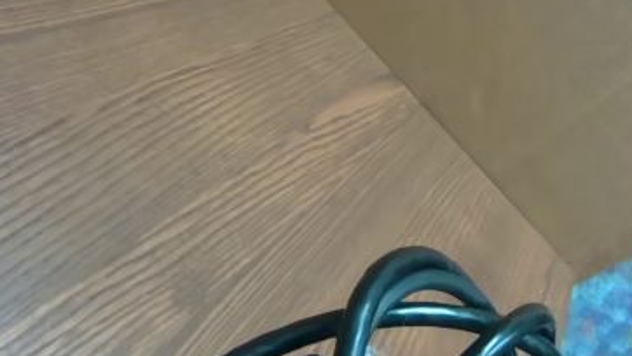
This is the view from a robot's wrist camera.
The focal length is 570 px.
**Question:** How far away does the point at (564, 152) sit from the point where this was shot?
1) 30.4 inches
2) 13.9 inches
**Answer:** 1)

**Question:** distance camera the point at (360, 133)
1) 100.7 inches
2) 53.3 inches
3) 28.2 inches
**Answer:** 3)

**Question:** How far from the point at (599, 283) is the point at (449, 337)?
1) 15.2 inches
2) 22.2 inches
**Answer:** 1)

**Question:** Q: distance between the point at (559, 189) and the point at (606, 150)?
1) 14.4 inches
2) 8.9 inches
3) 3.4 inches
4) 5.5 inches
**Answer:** 3)

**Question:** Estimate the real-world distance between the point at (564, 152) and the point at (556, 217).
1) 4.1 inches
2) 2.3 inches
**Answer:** 1)

